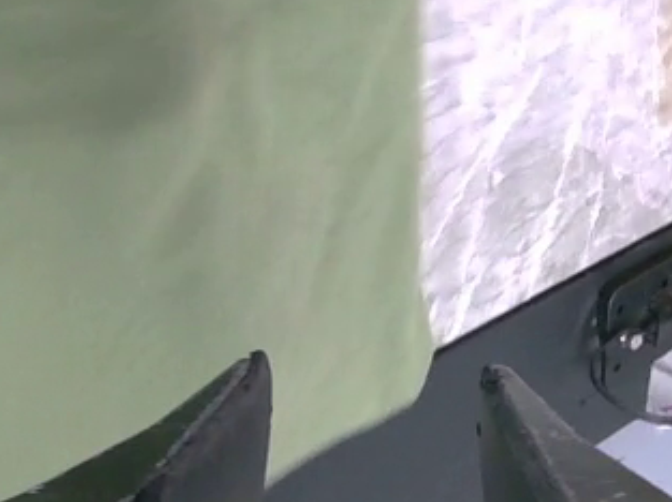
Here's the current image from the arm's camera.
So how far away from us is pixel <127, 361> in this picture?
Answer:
30.5 cm
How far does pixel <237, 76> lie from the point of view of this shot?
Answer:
29.2 cm
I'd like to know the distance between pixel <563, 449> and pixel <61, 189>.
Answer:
21.0 cm
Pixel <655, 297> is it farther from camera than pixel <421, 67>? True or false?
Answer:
True
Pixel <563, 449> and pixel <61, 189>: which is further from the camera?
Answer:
Pixel <61, 189>
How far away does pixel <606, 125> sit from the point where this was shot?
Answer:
41.4 cm
